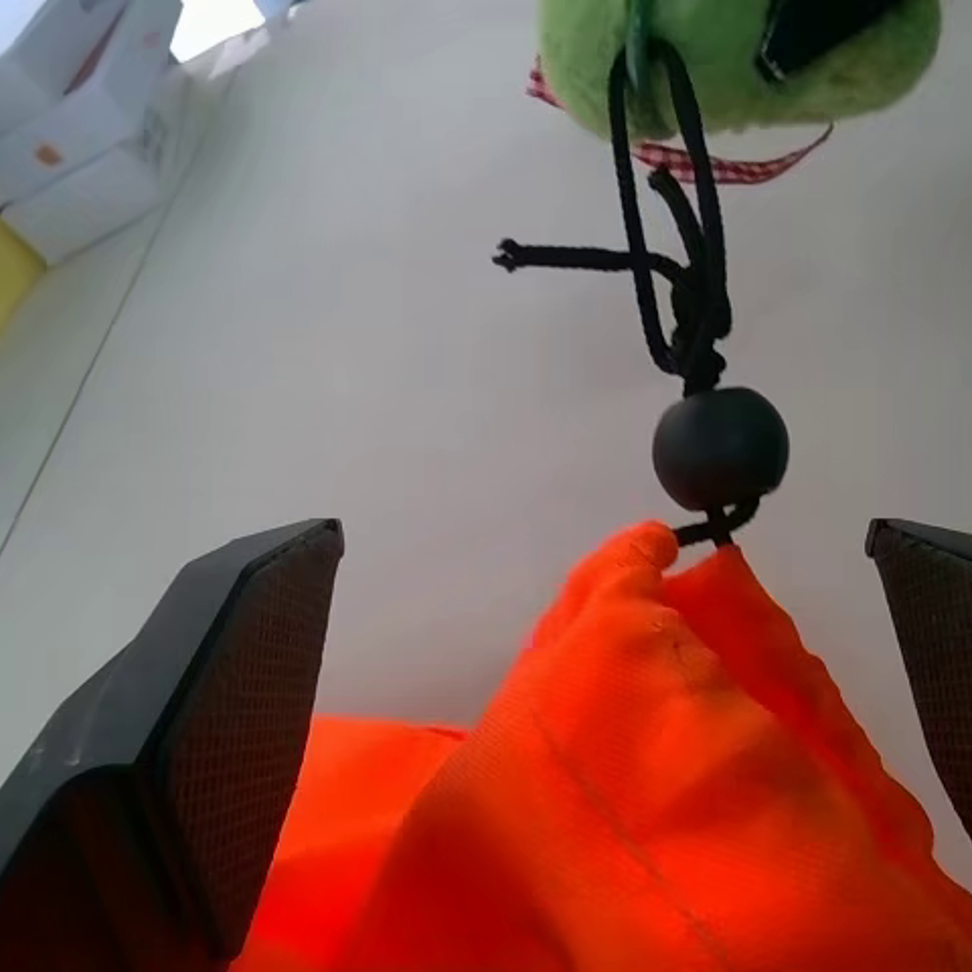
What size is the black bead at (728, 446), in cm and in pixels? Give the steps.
Real span ≈ 1.7 cm
Edge pixels: (654, 466), (785, 431)
Span in pixels = √((785 − 654)² + (466 − 431)²) = 136 px
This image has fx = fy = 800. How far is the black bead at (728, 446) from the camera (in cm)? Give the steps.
Depth = focal length × real span ÷ span in pixels = 800 × 1.7 ÷ 136 = 10.0 cm
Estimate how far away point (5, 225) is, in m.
0.412
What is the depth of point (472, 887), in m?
0.092
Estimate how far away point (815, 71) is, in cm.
12.8
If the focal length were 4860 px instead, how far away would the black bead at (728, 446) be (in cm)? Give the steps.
Depth = focal length × real span ÷ span in pixels = 4860 × 1.7 ÷ 136 = 60.8 cm
